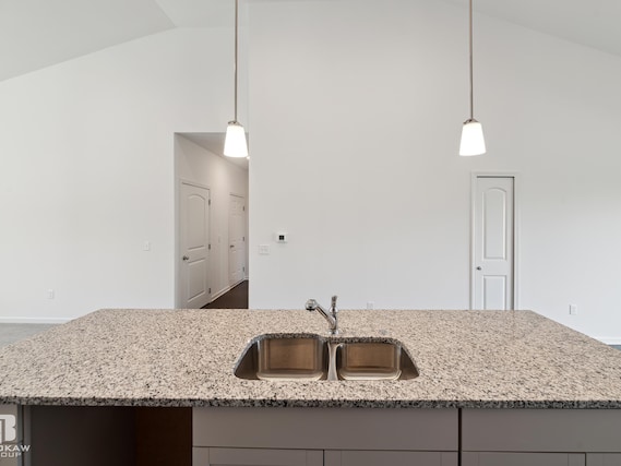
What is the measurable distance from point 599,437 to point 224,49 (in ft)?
14.9

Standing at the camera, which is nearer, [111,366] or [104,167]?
[111,366]

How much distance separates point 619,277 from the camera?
130 inches

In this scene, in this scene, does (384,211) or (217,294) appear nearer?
(384,211)

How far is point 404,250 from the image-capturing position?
11.3ft

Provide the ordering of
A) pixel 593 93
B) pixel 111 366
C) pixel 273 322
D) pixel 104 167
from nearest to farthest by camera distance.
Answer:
1. pixel 111 366
2. pixel 273 322
3. pixel 593 93
4. pixel 104 167

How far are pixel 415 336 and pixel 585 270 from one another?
10.9ft

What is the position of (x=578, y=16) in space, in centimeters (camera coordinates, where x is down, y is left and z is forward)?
(-216, -269, 296)

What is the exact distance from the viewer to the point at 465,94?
3356 millimetres

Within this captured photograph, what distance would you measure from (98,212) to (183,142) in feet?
4.55

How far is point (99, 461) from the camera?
1197mm

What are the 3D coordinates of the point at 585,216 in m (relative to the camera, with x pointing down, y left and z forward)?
(-0.19, -3.10, 3.33)

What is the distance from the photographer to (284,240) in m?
3.52

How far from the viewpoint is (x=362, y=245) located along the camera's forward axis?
3495 mm

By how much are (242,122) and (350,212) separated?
1.78 meters

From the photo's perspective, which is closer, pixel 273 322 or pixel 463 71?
pixel 273 322

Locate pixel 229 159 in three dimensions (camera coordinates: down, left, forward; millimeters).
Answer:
(-1380, 1509, 5858)

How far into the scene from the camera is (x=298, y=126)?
3.50 m

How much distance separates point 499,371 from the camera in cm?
97

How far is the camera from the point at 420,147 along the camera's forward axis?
3.44m

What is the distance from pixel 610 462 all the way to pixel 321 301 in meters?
2.76

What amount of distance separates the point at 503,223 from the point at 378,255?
1468 mm

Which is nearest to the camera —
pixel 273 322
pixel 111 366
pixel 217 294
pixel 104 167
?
pixel 111 366
